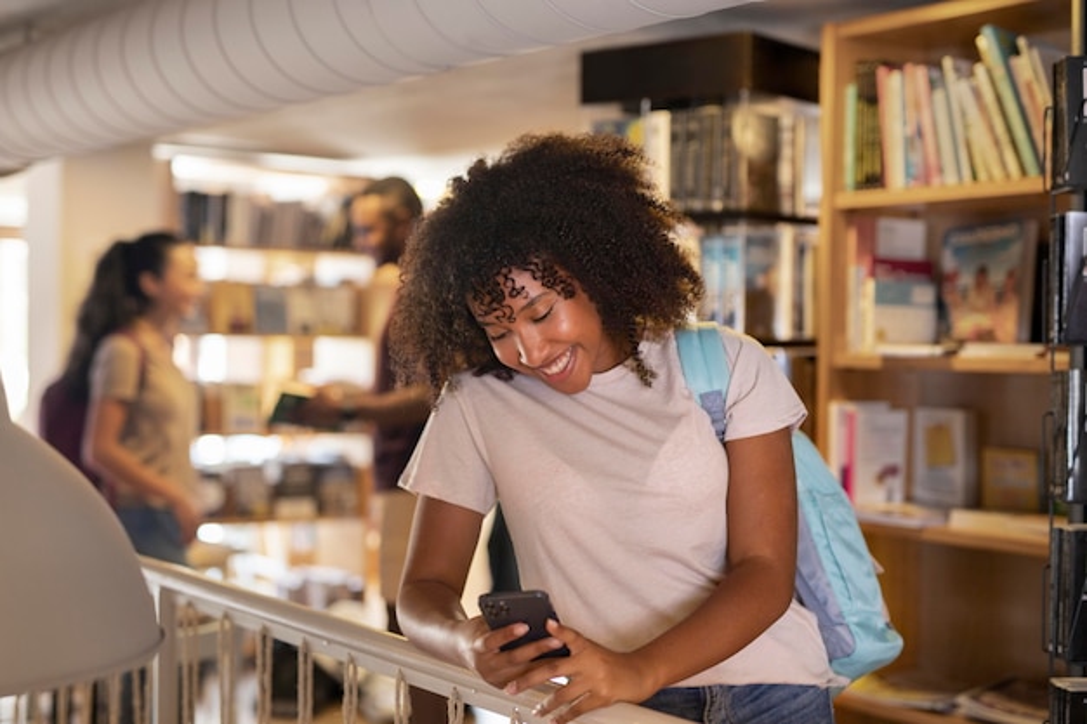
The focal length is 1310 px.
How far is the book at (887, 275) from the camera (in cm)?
318.6
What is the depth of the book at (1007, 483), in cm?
312.3
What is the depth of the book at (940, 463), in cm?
322.3
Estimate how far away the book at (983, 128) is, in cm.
288.1
